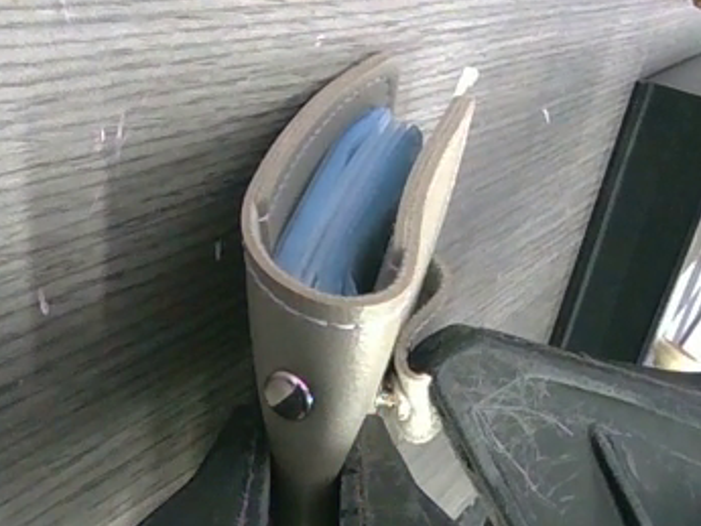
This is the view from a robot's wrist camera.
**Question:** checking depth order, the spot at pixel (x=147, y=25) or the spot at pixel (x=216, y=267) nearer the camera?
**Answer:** The spot at pixel (x=147, y=25)

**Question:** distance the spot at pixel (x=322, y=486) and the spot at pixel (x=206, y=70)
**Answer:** 6 centimetres

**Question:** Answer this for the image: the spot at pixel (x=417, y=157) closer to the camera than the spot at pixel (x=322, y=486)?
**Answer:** No

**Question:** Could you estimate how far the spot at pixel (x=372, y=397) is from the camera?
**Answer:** 11 centimetres

